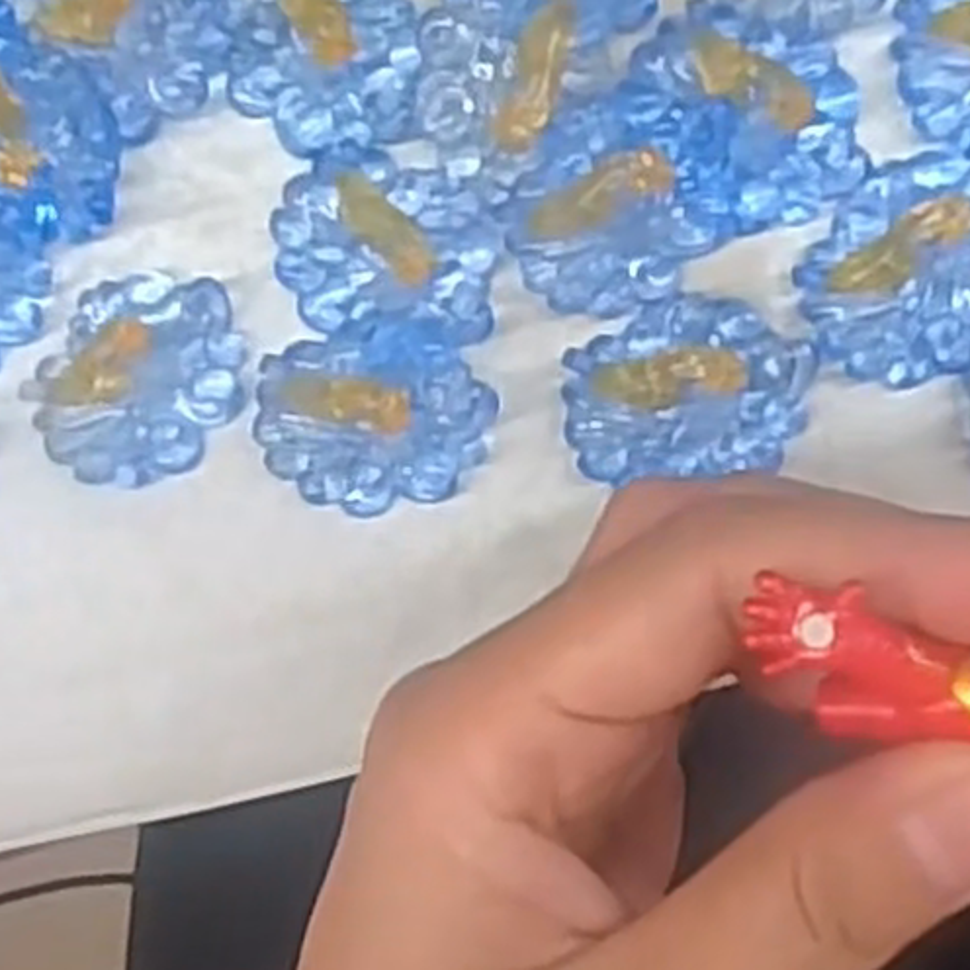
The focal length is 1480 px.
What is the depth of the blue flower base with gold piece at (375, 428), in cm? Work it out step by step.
Edge pixels: (255, 417), (496, 417)
Actual span ≈ 3.8 cm
Span in the image = 496 − 255 = 241 px
Distance = focal length × actual span ÷ span in the image = 1480 × 3.8 ÷ 241 = 23.3 cm
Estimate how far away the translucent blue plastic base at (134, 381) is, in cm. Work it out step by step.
Edge pixels: (22, 389), (247, 389)
Actual span ≈ 3.7 cm
Span in the image = 247 − 22 = 225 px
Distance = focal length × actual span ÷ span in the image = 1480 × 3.7 ÷ 225 = 24.3 cm
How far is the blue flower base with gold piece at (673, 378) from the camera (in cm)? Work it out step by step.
Edge pixels: (562, 389), (808, 389)
Actual span ≈ 3.8 cm
Span in the image = 808 − 562 = 246 px
Distance = focal length × actual span ÷ span in the image = 1480 × 3.8 ÷ 246 = 22.9 cm
